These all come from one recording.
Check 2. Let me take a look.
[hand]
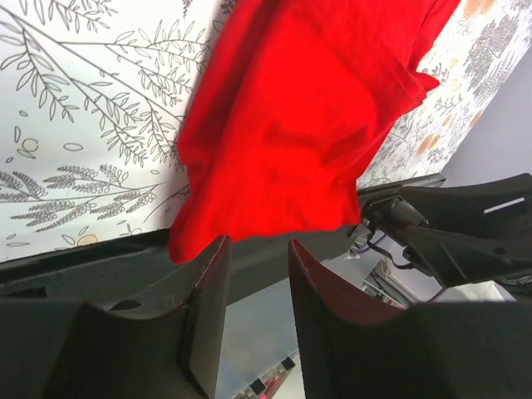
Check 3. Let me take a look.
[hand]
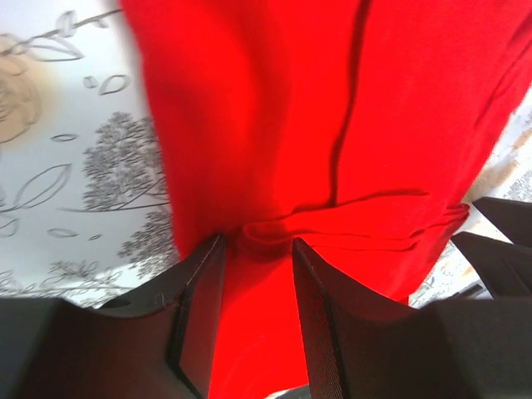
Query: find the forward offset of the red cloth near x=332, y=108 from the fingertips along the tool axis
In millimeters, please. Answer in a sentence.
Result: It's 32mm.
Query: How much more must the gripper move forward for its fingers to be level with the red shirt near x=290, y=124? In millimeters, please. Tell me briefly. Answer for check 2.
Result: 77mm along the approach axis.
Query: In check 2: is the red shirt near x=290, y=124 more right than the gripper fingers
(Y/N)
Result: Y
